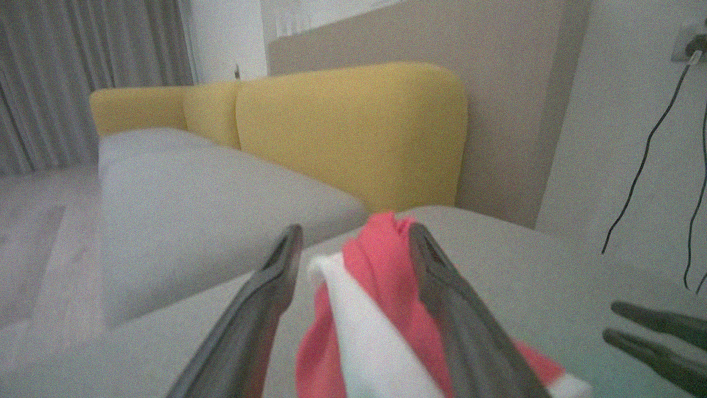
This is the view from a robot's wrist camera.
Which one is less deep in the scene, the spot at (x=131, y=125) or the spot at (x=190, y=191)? The spot at (x=190, y=191).
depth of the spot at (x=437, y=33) Roughly 0.814 m.
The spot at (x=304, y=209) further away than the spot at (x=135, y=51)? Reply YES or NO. NO.
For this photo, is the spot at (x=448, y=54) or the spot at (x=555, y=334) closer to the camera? The spot at (x=555, y=334).
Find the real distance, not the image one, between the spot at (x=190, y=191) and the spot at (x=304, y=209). Roughly 0.324 m.
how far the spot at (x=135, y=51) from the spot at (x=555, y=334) Roughly 3.740 m.
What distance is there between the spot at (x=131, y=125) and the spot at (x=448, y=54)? Roughly 2.393 m.
